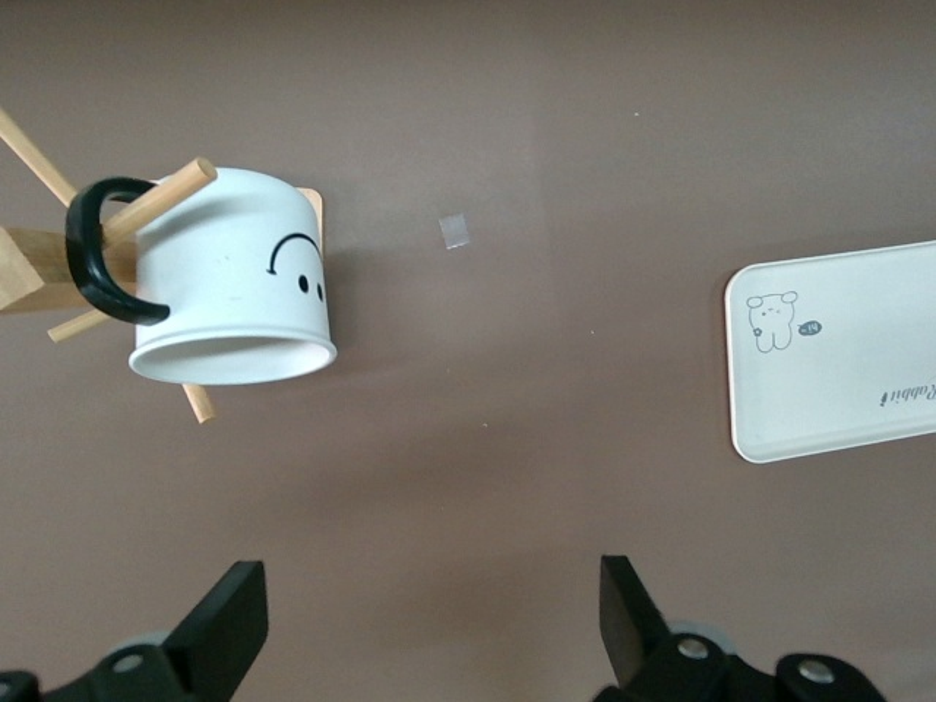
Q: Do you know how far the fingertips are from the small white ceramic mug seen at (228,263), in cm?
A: From the end effector fingertips to the small white ceramic mug seen at (228,263) it is 16.6 centimetres.
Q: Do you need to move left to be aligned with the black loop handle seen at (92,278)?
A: Yes
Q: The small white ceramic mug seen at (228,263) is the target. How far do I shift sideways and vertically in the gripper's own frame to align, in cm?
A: In the end effector's frame, pointing the fingers straight at the small white ceramic mug seen at (228,263) calls for a shift of 9.8 centimetres to the left and 9.6 centimetres up.
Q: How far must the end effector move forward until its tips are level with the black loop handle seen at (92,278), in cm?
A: For the fingertips to be even with the black loop handle seen at (92,278), the arm must advance 5.7 centimetres.
